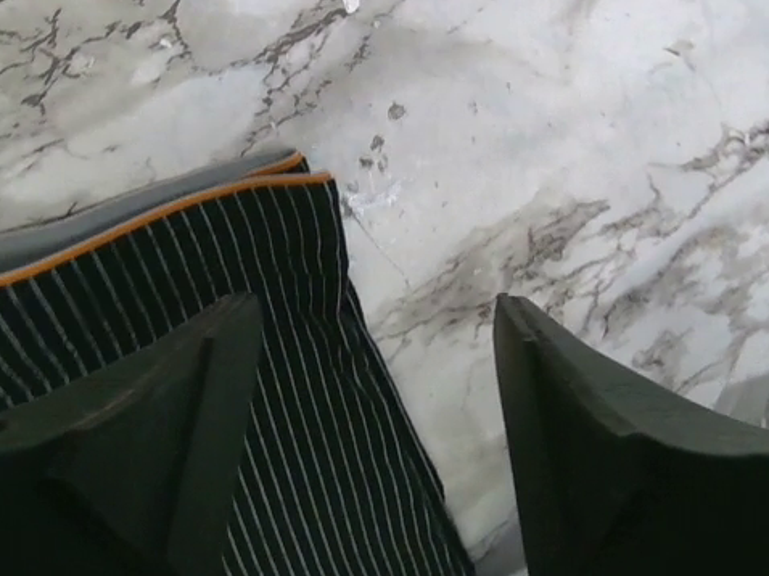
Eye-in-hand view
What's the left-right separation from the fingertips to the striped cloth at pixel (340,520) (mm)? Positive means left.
17
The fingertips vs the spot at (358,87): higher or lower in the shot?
lower
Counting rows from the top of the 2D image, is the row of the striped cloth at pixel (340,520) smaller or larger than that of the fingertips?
larger
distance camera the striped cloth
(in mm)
235
